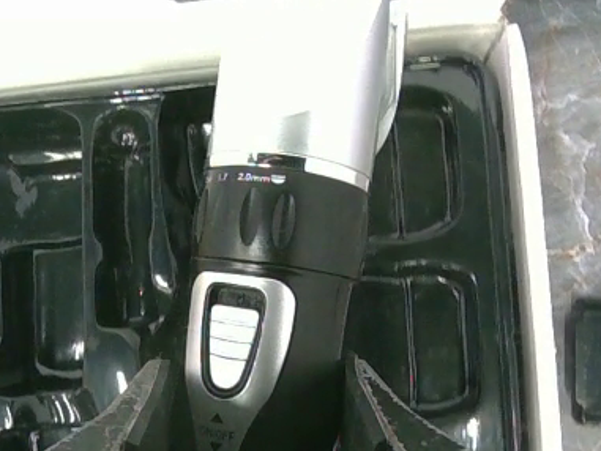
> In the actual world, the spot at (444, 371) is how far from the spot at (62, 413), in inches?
5 in
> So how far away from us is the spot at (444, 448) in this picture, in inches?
4 in
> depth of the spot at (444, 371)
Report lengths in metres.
0.20 m
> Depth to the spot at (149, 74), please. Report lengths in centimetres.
23 cm
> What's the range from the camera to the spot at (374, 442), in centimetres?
10 cm
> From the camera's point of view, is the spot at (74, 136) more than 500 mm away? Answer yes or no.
no
